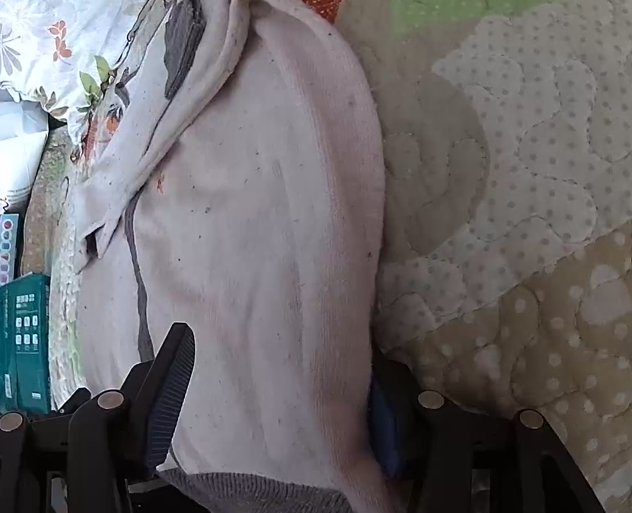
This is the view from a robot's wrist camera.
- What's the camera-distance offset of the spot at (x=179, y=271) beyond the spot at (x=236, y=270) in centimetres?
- The spot at (x=179, y=271) sits deeper in the scene than the spot at (x=236, y=270), by 3.5 cm.
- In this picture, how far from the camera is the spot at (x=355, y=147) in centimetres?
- Along the camera's viewing axis, the spot at (x=355, y=147) is 12.0 cm out.
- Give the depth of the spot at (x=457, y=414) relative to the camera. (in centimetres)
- The depth of the spot at (x=457, y=414) is 7.4 cm.
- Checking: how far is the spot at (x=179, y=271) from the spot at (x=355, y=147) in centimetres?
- Between the spot at (x=179, y=271) and the spot at (x=355, y=147), the distance is 13.2 cm.
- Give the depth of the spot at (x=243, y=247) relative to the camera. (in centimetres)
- The camera sees the spot at (x=243, y=247) at a depth of 16.1 cm.
